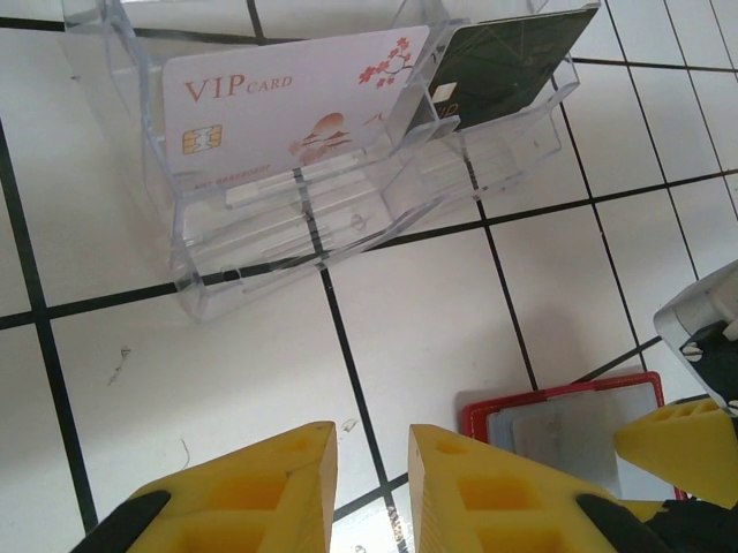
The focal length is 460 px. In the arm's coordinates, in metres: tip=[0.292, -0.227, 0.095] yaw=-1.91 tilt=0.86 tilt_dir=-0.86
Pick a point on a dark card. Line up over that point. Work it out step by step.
Dark card: at (507, 59)
Going straight down, the gripper lands at: (253, 423)
Gap right in the picture ≈ 0.076 m
Gap up in the picture ≈ 0.142 m
Picture right, in the arm's axes = (cos(yaw), sin(yaw)) = (cos(-1.91), sin(-1.91)) = (-0.333, -0.943)
Picture up, in the arm's axes = (-sin(yaw), cos(yaw)) = (0.943, -0.333)
Move = gap right * picture right + gap up * picture up = 0.076 * (-0.333, -0.943) + 0.142 * (0.943, -0.333) = (0.109, -0.119) m
Target = tip + move = (0.292, -0.227) + (0.109, -0.119) = (0.401, -0.346) m
Length of the move = sqrt(0.109^2 + (-0.119)^2) = 0.161 m
Lined up to begin with (within 0.02 m)? 0.161 >= 0.02, so no
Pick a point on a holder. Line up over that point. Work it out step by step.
Holder: at (565, 430)
Going straight down, the gripper lands at: (253, 423)
Gap right in the picture ≈ 0.156 m
Gap up in the picture ≈ -0.006 m
Picture right, in the arm's axes = (cos(yaw), sin(yaw)) = (cos(-1.91), sin(-1.91)) = (-0.333, -0.943)
Picture up, in the arm's axes = (-sin(yaw), cos(yaw)) = (0.943, -0.333)
Move = gap right * picture right + gap up * picture up = 0.156 * (-0.333, -0.943) + (-0.006) * (0.943, -0.333) = (-0.058, -0.145) m
Target = tip + move = (0.292, -0.227) + (-0.058, -0.145) = (0.234, -0.372) m
Length of the move = sqrt((-0.058)^2 + (-0.145)^2) = 0.156 m
Lined up to begin with (within 0.02 m)? 0.156 >= 0.02, so no
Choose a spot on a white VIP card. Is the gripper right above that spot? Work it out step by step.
White VIP card: at (290, 110)
Going straight down, the gripper lands at: (253, 423)
Gap right in the picture ≈ -0.012 m, ignoring height (the point only appears right of the landing spot because of the viewpoint)
Gap up in the picture ≈ 0.093 m
Picture right, in the arm's axes = (cos(yaw), sin(yaw)) = (cos(-1.91), sin(-1.91)) = (-0.333, -0.943)
Picture up, in the arm's axes = (-sin(yaw), cos(yaw)) = (0.943, -0.333)
Move = gap right * picture right + gap up * picture up = -0.012 * (-0.333, -0.943) + 0.093 * (0.943, -0.333) = (0.092, -0.020) m
Target = tip + move = (0.292, -0.227) + (0.092, -0.020) = (0.384, -0.247) m
Length of the move = sqrt(0.092^2 + (-0.020)^2) = 0.094 m
Lined up (within 0.02 m)? 0.094 >= 0.02, so no
